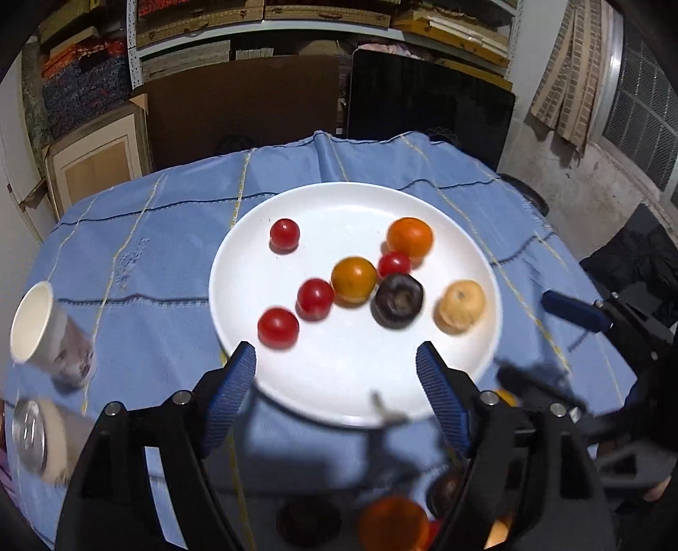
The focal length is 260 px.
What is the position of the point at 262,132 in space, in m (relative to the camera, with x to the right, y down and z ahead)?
(-0.313, -0.637, 0.966)

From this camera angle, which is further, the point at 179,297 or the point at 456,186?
the point at 456,186

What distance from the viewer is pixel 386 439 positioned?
16.0 cm

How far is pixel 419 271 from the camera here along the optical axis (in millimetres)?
254

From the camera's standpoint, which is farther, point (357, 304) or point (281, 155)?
point (281, 155)

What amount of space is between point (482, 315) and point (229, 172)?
0.384 metres

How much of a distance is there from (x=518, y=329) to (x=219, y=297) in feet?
0.953

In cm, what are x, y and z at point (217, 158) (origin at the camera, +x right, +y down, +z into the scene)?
(-20.3, -20.9, 38.1)

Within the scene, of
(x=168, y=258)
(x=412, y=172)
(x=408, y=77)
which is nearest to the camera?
(x=168, y=258)

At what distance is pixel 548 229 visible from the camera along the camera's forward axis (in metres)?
0.325

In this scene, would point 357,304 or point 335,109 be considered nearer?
point 357,304

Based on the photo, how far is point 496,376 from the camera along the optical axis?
192mm

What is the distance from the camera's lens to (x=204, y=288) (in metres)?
0.227

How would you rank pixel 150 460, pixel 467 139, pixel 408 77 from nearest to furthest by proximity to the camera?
pixel 150 460
pixel 408 77
pixel 467 139

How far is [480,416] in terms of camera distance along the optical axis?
65 millimetres

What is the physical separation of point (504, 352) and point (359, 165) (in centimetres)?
33.2

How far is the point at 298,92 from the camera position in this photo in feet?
2.879

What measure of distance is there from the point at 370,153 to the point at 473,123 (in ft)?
3.622

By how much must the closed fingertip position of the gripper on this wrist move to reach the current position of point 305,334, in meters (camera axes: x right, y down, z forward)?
(-0.023, 0.009, 0.072)

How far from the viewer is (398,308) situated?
0.656ft

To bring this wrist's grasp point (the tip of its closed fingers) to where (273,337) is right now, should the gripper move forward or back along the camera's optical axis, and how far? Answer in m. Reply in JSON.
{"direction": "forward", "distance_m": 0.047}

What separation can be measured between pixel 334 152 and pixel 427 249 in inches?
10.10

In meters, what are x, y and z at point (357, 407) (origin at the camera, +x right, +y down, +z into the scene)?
(0.014, 0.084, 0.157)

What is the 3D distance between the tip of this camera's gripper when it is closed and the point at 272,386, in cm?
5.2

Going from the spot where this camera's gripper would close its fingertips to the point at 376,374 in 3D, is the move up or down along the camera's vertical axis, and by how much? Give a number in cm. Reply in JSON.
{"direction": "down", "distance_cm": 3.7}

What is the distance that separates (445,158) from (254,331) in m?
0.474

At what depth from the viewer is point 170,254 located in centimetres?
25.0
